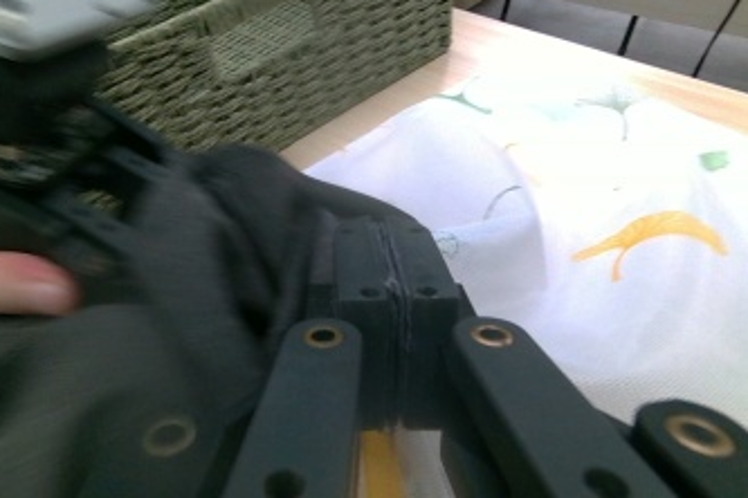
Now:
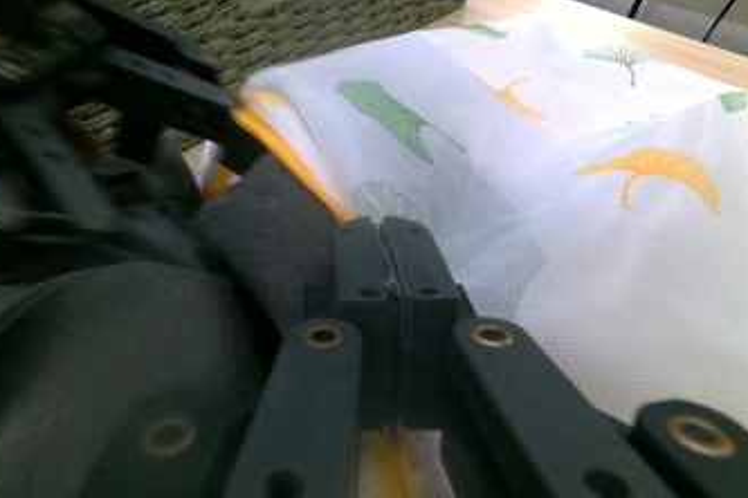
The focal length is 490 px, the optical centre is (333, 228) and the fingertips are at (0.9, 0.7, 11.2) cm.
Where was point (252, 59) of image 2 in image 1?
[232, 125]
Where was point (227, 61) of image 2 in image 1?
[207, 130]
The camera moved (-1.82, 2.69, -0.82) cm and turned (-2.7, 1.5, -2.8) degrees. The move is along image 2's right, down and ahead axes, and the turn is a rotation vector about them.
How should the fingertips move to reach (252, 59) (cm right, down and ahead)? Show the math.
Same point in image 1: (232, 125)
Lens distortion: small
With the camera's turn undone = (232, 125) rotated by (2.7, -1.5, 2.8) degrees = (223, 95)
Disparity in y = 95 - 59 = 36 px
Pixels from centre = 95 - 228 = -133 px
Depth = (focal length * move down - pixels from centre * move ahead) / disparity = (490 * 2.69 - (-133) * (-0.82)) / 36 = (1318.1 - 109.06) / 36 = 1209.04 / 36 = 33.6 cm
Right of the camera = (x - centre x) * depth / focal length = (252 - 333) * 33.6 / 490 = -5.6 cm
Down from the camera = (y - centre y) * depth / focal length = (59 - 228) * 33.6 / 490 = -11.6 cm
From the fingertips = (right, down, depth) - fingertips = (-5.6, -11.6, 33.6) - (0.9, 0.7, 11.2) = (-6.5, -12.3, 22.4) cm
Would the fingertips close on that exact spot? no
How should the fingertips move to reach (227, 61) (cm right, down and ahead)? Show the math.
Same point in image 1: (207, 130)
Lens distortion: small
With the camera's turn undone = (207, 130) rotated by (2.7, -1.5, 2.8) degrees = (197, 98)
Disparity in y = 98 - 61 = 37 px
Pixels from centre = 98 - 228 = -130 px
Depth = (focal length * move down - pixels from centre * move ahead) / disparity = (490 * 2.69 - (-130) * (-0.82)) / 37 = (1318.1 - 106.6) / 37 = 1211.5 / 37 = 32.7 cm
Right of the camera = (x - centre x) * depth / focal length = (227 - 333) * 32.7 / 490 = -7.1 cm
Down from the camera = (y - centre y) * depth / focal length = (61 - 228) * 32.7 / 490 = -11.1 cm
From the fingertips = (right, down, depth) - fingertips = (-7.1, -11.1, 32.7) - (0.9, 0.7, 11.2) = (-8.0, -11.8, 21.5) cm
Would the fingertips close on that exact spot? no
